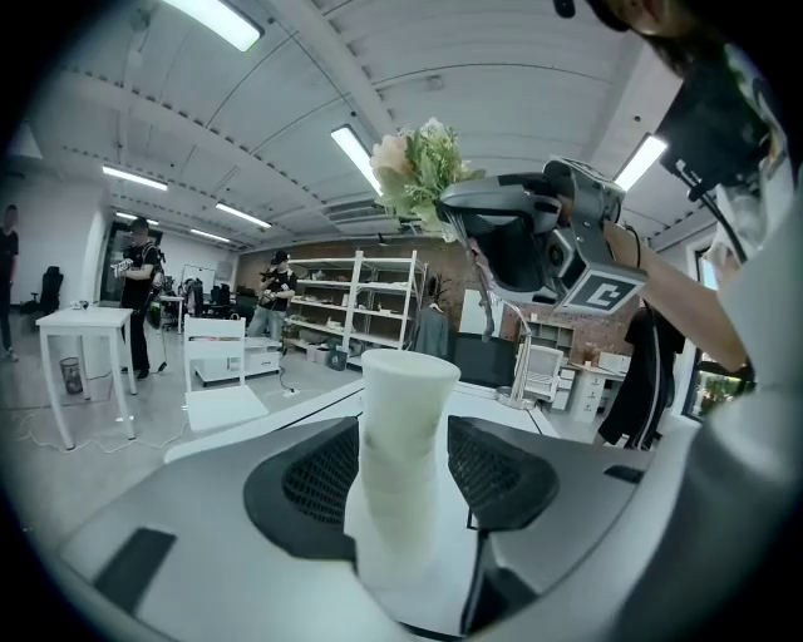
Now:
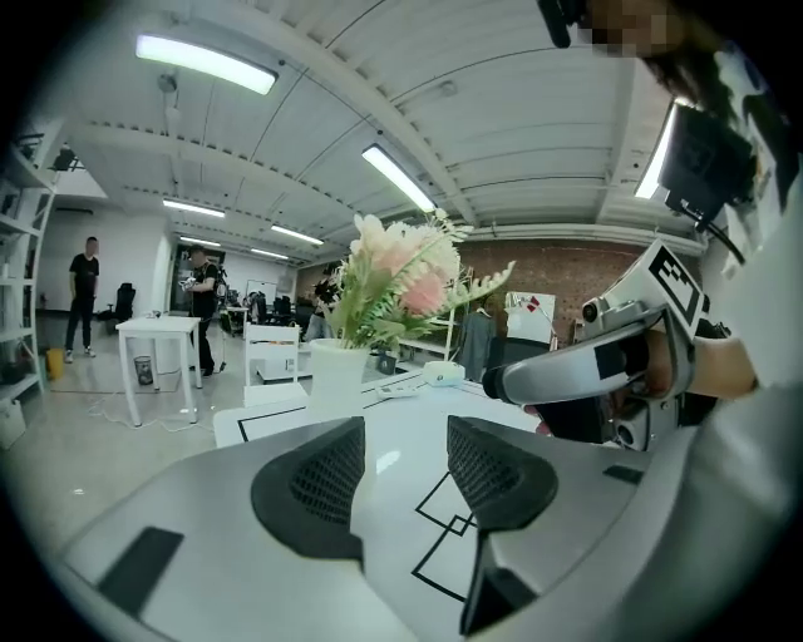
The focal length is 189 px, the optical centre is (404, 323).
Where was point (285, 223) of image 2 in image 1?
[232, 202]
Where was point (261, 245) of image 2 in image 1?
[202, 225]
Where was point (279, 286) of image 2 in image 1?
[217, 273]
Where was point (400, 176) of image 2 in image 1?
[367, 162]
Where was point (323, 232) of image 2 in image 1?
[271, 215]
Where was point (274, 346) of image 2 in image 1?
[215, 343]
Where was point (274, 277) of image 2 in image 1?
[212, 263]
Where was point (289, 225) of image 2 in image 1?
[236, 204]
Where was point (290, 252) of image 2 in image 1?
[232, 235]
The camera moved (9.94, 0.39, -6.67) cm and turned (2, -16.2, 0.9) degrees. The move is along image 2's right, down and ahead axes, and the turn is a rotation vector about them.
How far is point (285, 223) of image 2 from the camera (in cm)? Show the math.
Same point in image 1: (232, 202)
Lens distortion: too large to triangulate
Estimated depth ≈ 384.6 cm
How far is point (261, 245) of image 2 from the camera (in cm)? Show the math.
Same point in image 1: (202, 225)
Lens distortion: too large to triangulate
Estimated depth ≈ 443.9 cm
